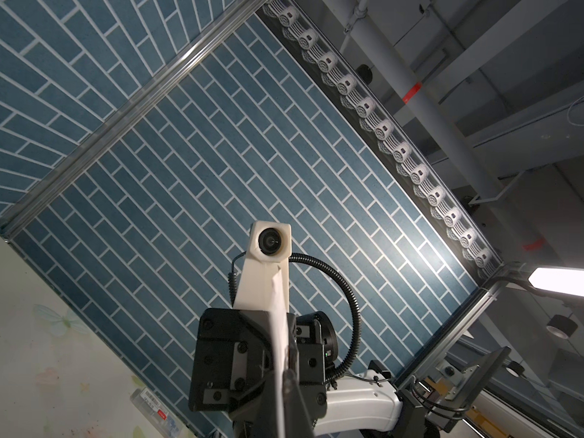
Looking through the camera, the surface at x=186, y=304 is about 25.0 inches away.
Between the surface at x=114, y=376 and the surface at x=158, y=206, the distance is 15.1 inches.
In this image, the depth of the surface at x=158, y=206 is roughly 25.4 inches.
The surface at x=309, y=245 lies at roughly 27.6 inches from the camera.
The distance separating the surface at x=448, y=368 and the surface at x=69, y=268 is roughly 41.5 inches.
